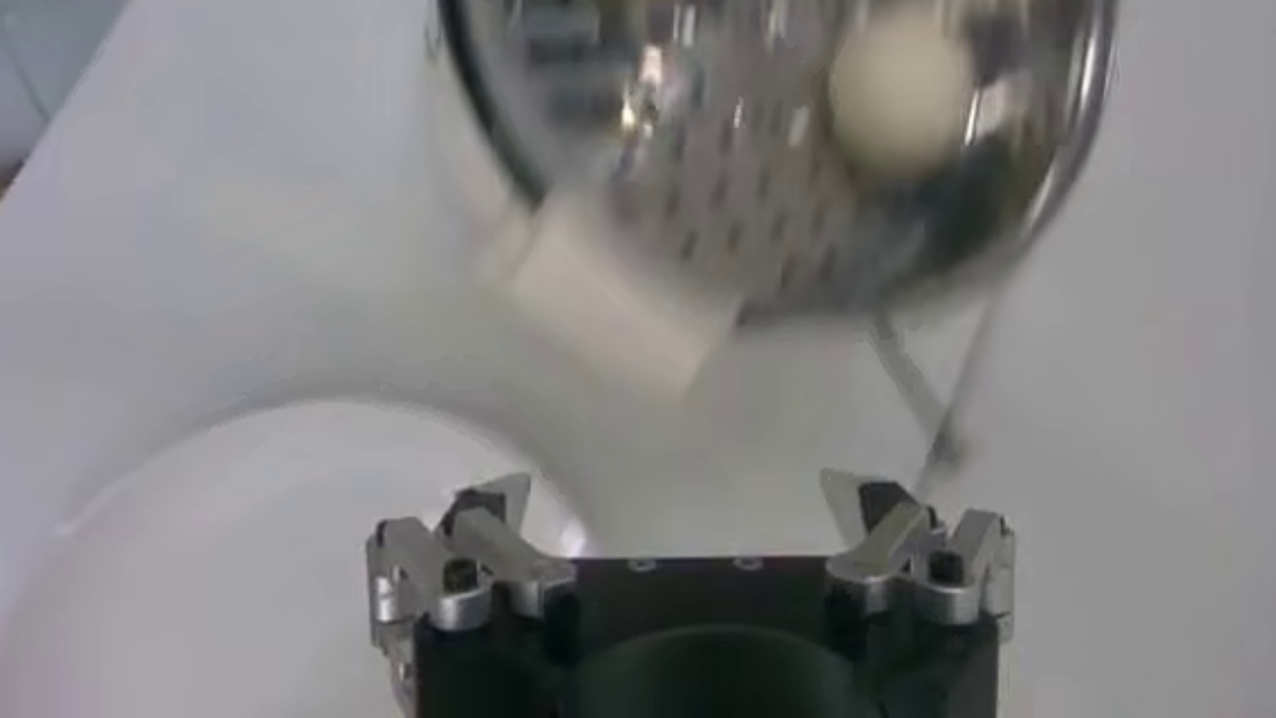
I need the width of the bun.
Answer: about 70 mm
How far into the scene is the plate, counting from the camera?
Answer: about 381 mm
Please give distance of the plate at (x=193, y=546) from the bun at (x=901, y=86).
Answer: about 417 mm
